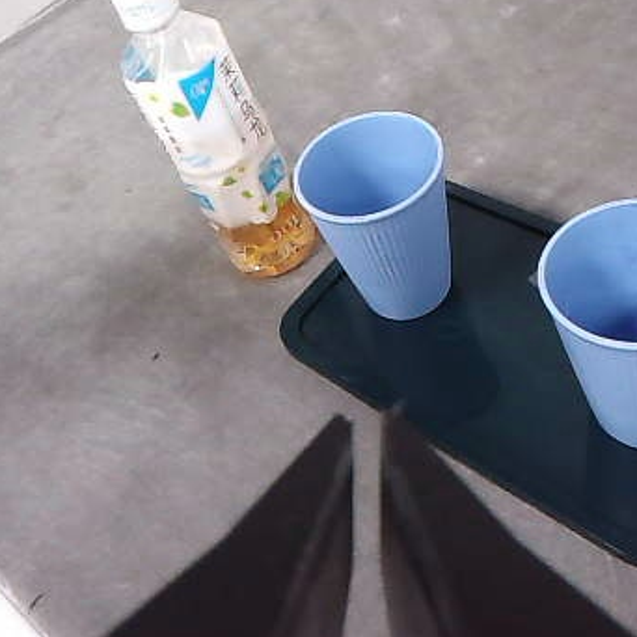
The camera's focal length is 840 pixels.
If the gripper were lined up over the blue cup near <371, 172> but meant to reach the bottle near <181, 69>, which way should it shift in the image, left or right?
left
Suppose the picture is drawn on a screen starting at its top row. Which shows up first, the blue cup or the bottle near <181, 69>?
the bottle
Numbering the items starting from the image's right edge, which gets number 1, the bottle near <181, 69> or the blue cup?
the blue cup
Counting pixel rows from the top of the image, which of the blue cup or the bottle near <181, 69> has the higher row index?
the blue cup
